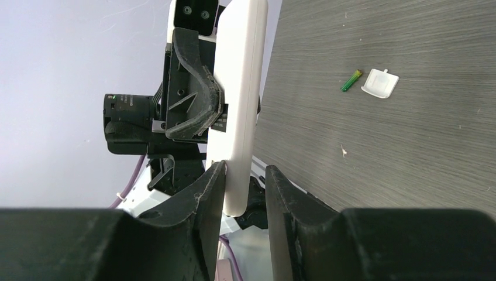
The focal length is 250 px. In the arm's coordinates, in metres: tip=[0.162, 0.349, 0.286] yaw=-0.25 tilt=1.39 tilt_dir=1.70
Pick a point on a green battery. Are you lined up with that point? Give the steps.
Green battery: pixel (357, 74)
Where the gripper would land if lowered straight down: (476, 188)
Error right in the picture: about -0.115 m
Error up in the picture: about 0.191 m
Picture right, in the arm's axes = (cos(yaw), sin(yaw)) = (cos(-0.25), sin(-0.25)) = (0.969, -0.247)
Picture up, in the arm's axes = (-sin(yaw), cos(yaw)) = (0.247, 0.969)
Move = error right * picture right + error up * picture up = -0.115 * (0.969, -0.247) + 0.191 * (0.247, 0.969) = (-0.064, 0.213) m
Goal = tip + move = (0.162, 0.349) + (-0.064, 0.213) = (0.098, 0.562) m
Distance to move = sqrt((-0.064)^2 + 0.213^2) = 0.222 m
Lined up (within 0.02 m)? 0.222 >= 0.02, so no
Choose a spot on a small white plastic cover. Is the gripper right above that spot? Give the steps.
Small white plastic cover: pixel (381, 81)
Where the gripper would land if lowered straight down: (476, 188)
Error right in the picture: about -0.081 m
Error up in the picture: about 0.163 m
Picture right, in the arm's axes = (cos(yaw), sin(yaw)) = (cos(-0.25), sin(-0.25)) = (0.969, -0.247)
Picture up, in the arm's axes = (-sin(yaw), cos(yaw)) = (0.247, 0.969)
Move = error right * picture right + error up * picture up = -0.081 * (0.969, -0.247) + 0.163 * (0.247, 0.969) = (-0.038, 0.178) m
Goal = tip + move = (0.162, 0.349) + (-0.038, 0.178) = (0.124, 0.527) m
Distance to move = sqrt((-0.038)^2 + 0.178^2) = 0.182 m
Lined up (within 0.02 m)? 0.182 >= 0.02, so no
